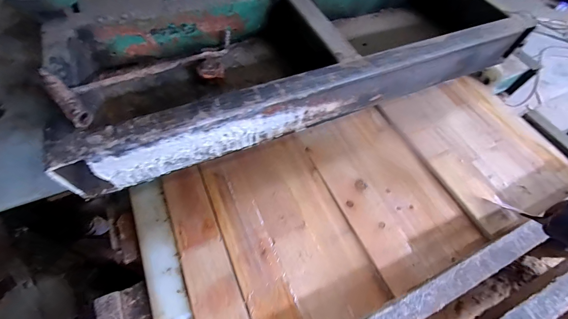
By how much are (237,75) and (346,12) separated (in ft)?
1.254

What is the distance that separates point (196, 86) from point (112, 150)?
251 millimetres

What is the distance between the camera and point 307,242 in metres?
0.487

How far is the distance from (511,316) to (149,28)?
2.666 feet

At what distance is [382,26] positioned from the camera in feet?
2.423

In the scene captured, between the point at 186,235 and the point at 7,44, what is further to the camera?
the point at 7,44

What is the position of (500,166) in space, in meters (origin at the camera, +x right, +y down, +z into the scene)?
(0.508, 0.015, 0.615)

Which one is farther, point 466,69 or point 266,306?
point 466,69

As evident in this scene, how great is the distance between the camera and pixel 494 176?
0.596 metres

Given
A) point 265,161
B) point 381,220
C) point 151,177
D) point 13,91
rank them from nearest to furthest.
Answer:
point 151,177 < point 381,220 < point 265,161 < point 13,91

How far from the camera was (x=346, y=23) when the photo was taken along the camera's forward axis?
746mm

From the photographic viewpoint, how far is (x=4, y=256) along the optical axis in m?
1.127

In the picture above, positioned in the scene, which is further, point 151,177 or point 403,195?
point 403,195

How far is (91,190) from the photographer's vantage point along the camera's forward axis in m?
0.413

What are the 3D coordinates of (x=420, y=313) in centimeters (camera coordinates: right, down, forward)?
(21.0, 23.8, 40.4)

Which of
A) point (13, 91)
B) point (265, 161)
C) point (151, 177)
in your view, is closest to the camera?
point (151, 177)

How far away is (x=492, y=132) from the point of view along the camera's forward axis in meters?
0.673

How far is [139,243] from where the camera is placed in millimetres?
480

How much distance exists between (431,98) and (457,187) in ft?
0.885

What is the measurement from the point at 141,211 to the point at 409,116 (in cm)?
65.2

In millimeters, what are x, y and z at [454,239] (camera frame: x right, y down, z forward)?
(331, 155, 510)

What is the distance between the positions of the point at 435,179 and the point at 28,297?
1.220 metres

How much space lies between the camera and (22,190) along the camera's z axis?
52.8cm
